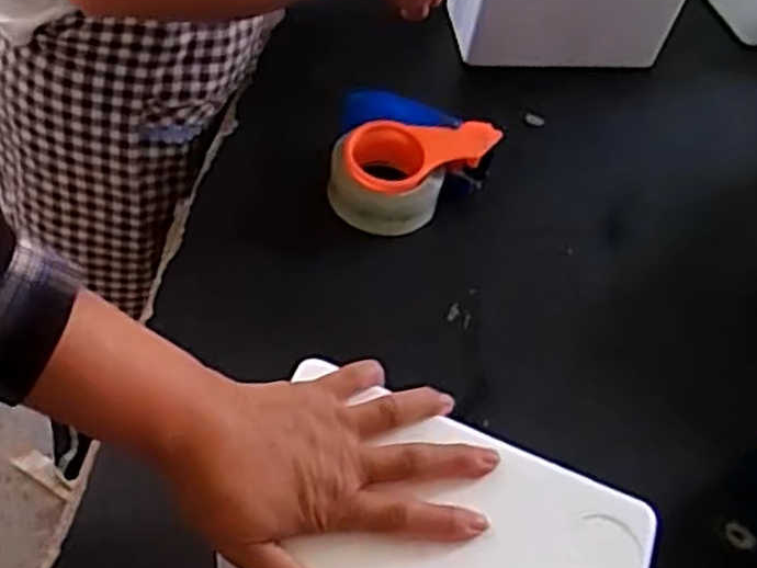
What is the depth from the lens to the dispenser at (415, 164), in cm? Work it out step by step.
Opposite edges: (348, 98), (499, 143)
Real size parallel to the image plane ≈ 14.8 cm
Size in pixels = √((499 − 348)² + (143 − 98)²) = 158 px
Focal length ≈ 860 px
Distance = focal length × real size ÷ size in pixels = 860 × 14.8 ÷ 158 = 80.6 cm
